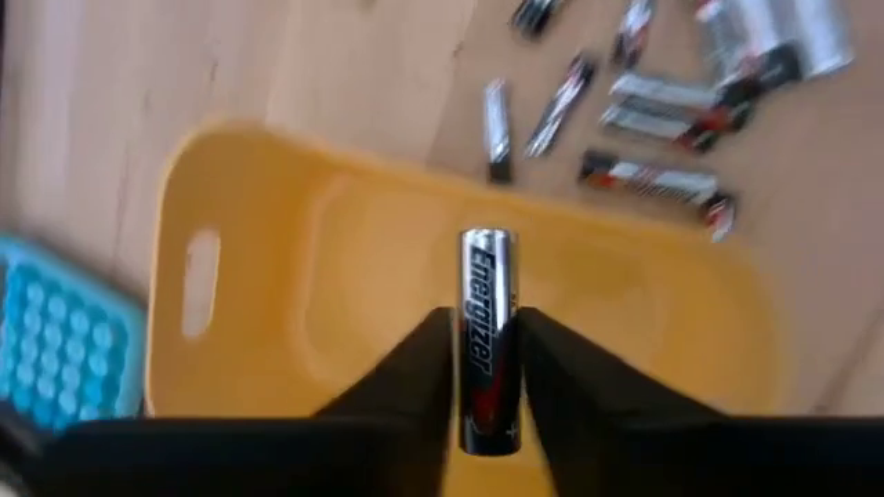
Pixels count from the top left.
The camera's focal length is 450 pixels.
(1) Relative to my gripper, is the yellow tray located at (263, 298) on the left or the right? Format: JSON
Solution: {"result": "left"}
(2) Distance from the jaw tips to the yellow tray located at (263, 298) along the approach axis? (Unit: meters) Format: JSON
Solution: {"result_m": 0.114}
